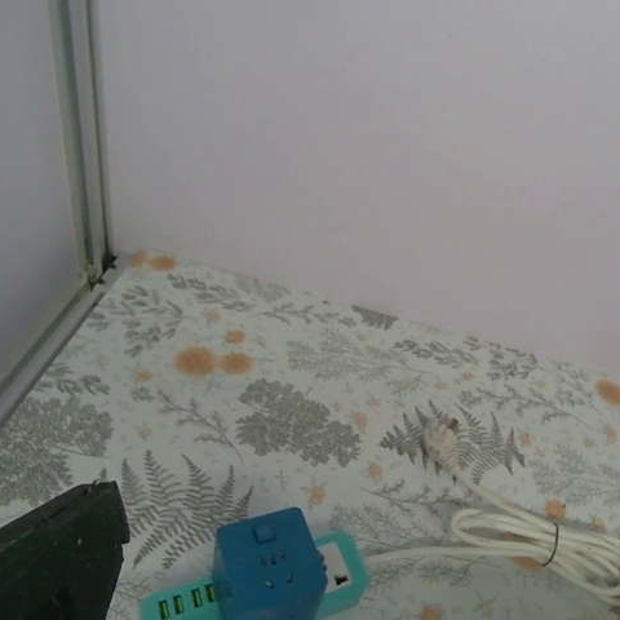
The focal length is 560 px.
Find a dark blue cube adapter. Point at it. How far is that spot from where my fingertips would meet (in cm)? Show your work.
Where the fingertips would meet: at (382, 510), depth ≈ 9.5 cm
Dark blue cube adapter: at (268, 561), depth ≈ 35.0 cm
Ahead = object depth − fingertip depth = 35.0 − 9.5 = 25.5 cm
Right of the fingertips ≈ -6.7 cm
Down from the fingertips ≈ 12.4 cm
Total distance = √(ahead² + right² + down²) = √(25.5² + (-6.7)² + 12.4²) = 29.1 cm
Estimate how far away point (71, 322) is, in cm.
58.5
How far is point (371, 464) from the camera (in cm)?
53.1
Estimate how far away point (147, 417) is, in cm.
50.8
